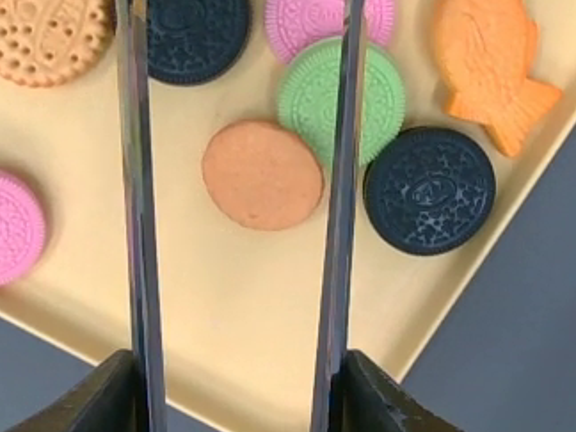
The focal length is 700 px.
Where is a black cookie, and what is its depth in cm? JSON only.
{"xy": [431, 184], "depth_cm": 24.2}
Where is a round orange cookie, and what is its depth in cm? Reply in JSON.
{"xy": [40, 6], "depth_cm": 22.9}
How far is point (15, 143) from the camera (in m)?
0.251
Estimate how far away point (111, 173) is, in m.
0.254
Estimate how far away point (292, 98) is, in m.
0.233
